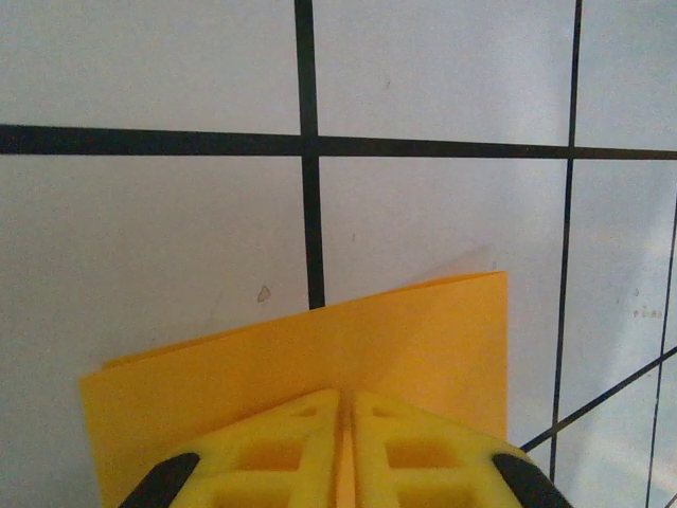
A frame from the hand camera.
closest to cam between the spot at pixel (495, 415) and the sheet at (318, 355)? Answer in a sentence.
Looking at the spot at pixel (495, 415) and the sheet at (318, 355), what sits nearer the lens is the sheet at (318, 355).
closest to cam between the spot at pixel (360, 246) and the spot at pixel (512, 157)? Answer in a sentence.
The nearer to the camera, of the spot at pixel (360, 246) and the spot at pixel (512, 157), is the spot at pixel (360, 246).
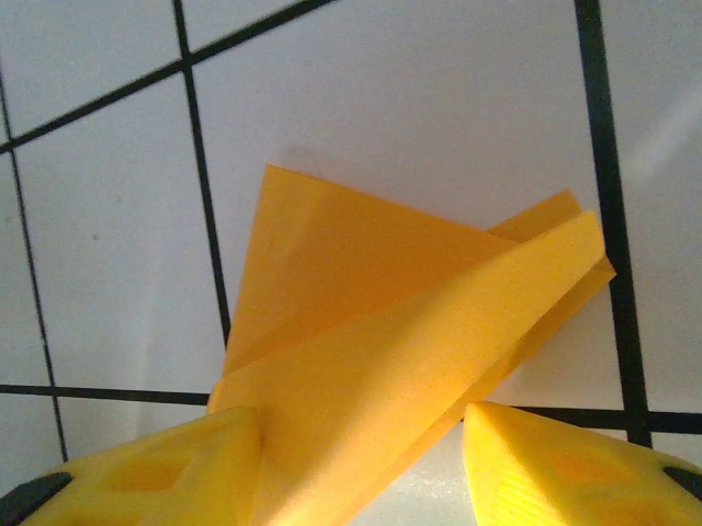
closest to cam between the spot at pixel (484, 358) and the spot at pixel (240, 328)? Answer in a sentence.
Looking at the spot at pixel (484, 358) and the spot at pixel (240, 328), what sits nearer the lens is the spot at pixel (484, 358).
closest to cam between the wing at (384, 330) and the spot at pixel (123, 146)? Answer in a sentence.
The nearer to the camera, of the wing at (384, 330) and the spot at pixel (123, 146), is the wing at (384, 330).
